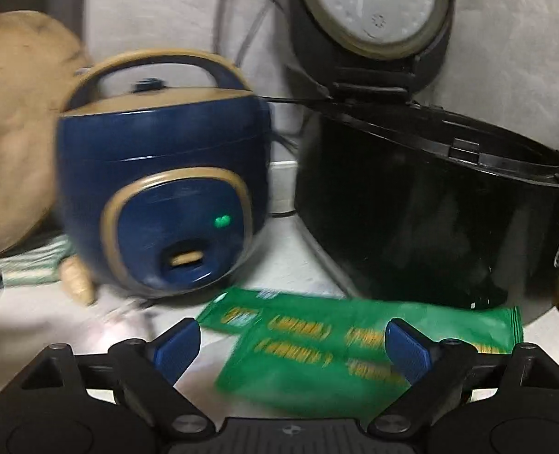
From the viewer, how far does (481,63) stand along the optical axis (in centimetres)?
42.7

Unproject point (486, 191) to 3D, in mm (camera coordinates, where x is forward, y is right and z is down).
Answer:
(179, 123, -22)

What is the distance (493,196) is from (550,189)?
1.69 inches

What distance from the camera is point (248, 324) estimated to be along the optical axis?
0.234 metres

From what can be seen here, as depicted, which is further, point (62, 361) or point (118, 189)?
point (118, 189)

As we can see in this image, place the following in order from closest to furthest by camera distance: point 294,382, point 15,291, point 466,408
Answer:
point 466,408
point 294,382
point 15,291

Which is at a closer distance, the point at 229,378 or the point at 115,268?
the point at 229,378

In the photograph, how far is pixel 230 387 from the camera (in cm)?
18.5

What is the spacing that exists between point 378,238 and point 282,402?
0.142 m

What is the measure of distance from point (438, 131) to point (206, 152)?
0.974 ft

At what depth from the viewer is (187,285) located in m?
0.272

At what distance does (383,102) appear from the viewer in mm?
430

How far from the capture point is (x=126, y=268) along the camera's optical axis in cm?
24.4

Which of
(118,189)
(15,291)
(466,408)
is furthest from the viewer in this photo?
(15,291)

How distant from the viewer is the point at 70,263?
31.0cm

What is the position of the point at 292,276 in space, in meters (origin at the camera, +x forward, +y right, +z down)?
(0.359, 0.014, 0.052)

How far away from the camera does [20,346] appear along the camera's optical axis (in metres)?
0.240

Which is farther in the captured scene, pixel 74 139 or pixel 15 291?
pixel 15 291

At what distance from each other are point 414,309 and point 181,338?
147 mm

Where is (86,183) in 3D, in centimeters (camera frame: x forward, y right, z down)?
(22.7, -14.4, -3.3)

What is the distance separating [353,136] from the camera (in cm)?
26.6

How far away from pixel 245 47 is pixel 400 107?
8.69 inches

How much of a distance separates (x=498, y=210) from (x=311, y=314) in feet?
0.461
